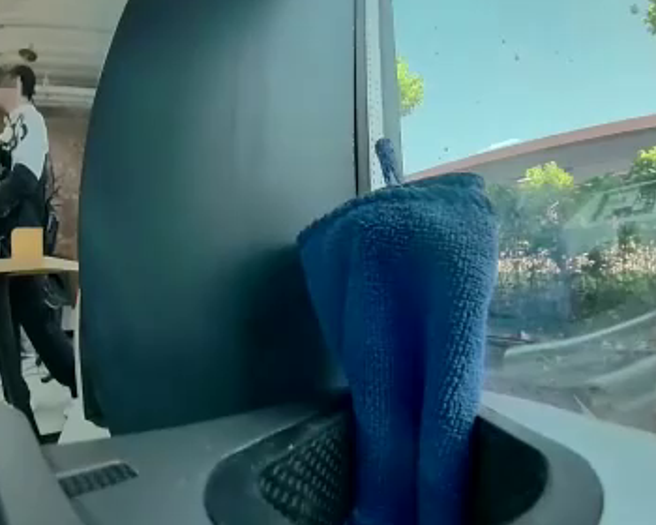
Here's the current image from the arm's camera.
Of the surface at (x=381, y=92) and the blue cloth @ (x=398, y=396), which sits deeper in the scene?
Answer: surface at (x=381, y=92)
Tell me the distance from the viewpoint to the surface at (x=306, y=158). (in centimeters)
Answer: 12.9
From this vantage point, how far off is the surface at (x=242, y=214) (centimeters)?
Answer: 11.5
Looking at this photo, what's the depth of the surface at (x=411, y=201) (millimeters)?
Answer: 78
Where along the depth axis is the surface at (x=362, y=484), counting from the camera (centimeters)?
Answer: 8.0
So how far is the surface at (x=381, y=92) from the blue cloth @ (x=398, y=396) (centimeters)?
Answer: 15.1
